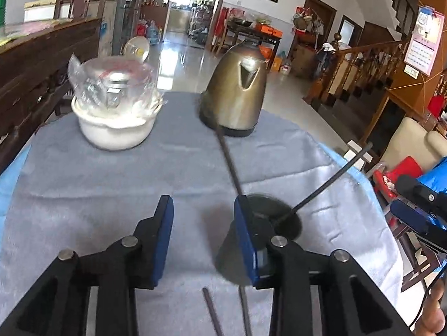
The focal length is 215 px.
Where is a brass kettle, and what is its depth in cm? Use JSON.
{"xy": [233, 95], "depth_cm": 46.5}
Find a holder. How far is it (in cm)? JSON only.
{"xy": [273, 214], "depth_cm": 24.1}
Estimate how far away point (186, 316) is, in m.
0.19
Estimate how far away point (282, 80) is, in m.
3.63
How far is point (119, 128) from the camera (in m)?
0.33
